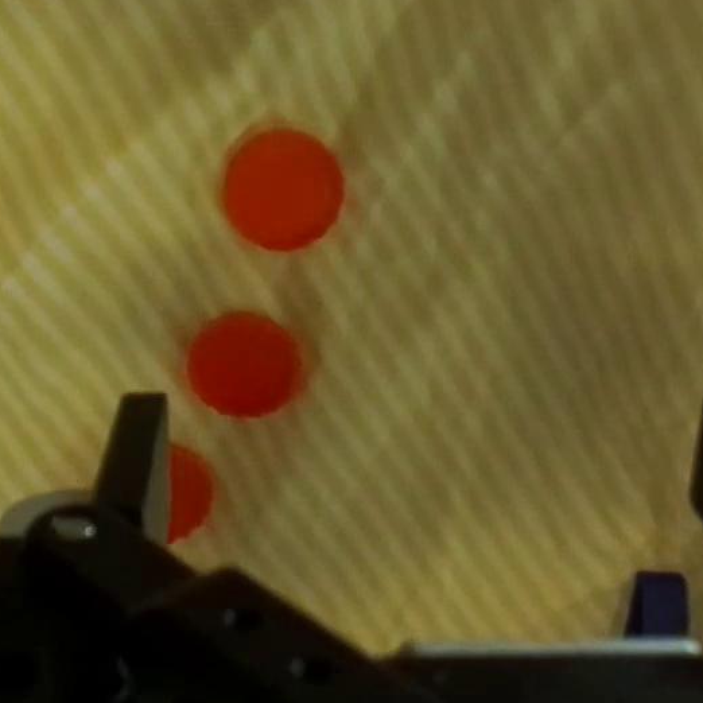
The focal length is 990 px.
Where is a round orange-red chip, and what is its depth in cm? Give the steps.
Position in the image: (282, 193)
Opposite edges: (283, 128), (283, 251)
Size in pixels = 251 - 128 = 123 px
Real size ≈ 3.2 cm
Distance from the camera = focal length · real size / size in pixels = 990 · 3.2 / 123 = 25.8 cm
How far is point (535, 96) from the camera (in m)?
0.25
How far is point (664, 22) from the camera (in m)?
0.23
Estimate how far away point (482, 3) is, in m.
0.24
